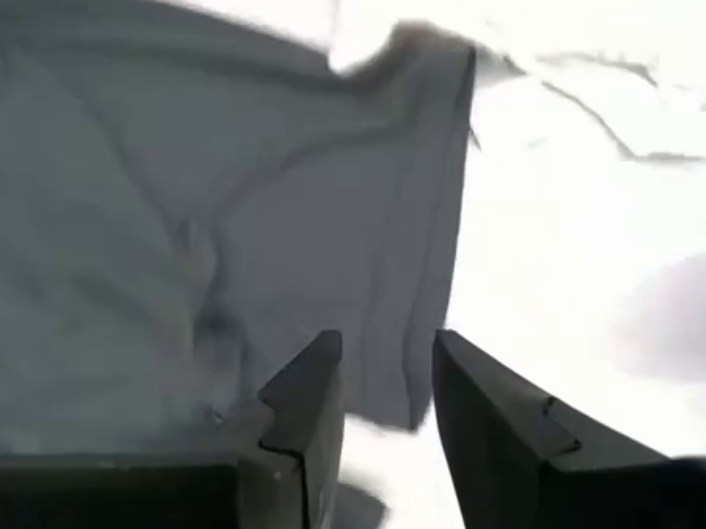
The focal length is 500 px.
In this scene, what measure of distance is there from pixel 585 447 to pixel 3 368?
0.252 meters

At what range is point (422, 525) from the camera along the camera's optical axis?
241 mm

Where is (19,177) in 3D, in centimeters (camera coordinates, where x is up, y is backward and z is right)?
(4.3, -24.1, -16.5)

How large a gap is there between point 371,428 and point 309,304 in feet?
0.222

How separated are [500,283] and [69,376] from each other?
8.38 inches

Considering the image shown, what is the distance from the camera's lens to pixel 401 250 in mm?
250

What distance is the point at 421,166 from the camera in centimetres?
25.8

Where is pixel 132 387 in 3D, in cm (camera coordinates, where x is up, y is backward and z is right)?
(-5.7, -22.7, -10.2)

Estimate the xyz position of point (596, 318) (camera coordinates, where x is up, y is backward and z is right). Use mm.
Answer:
(-28, -259, 125)

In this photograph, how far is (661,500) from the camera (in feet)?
0.133

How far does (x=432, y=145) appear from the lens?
26.1cm

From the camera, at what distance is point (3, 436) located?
216 millimetres

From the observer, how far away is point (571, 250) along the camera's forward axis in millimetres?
259

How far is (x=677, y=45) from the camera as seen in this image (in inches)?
10.21

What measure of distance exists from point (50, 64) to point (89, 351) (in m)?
0.151

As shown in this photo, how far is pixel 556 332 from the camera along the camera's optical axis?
0.851 feet

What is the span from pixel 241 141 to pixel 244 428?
212 mm

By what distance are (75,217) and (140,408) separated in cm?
9.8
